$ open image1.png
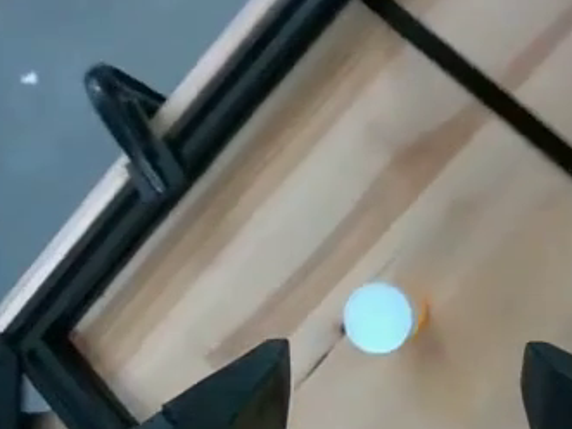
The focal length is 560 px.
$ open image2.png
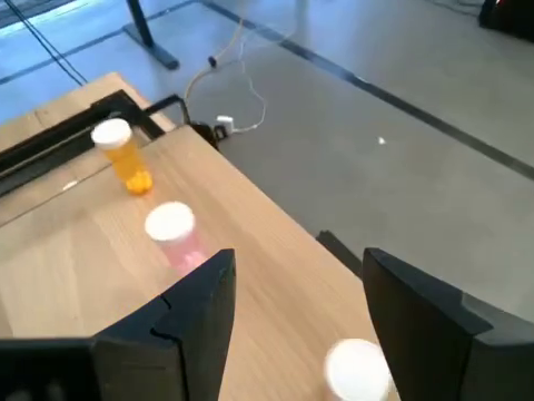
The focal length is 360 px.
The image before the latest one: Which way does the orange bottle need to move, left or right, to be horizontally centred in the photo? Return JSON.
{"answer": "left"}
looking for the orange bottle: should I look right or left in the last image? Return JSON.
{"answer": "left"}
